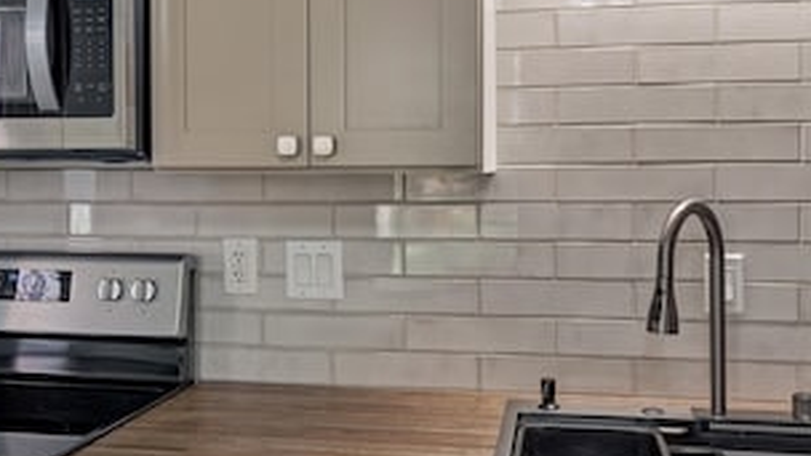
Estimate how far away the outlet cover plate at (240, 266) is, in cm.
211.3
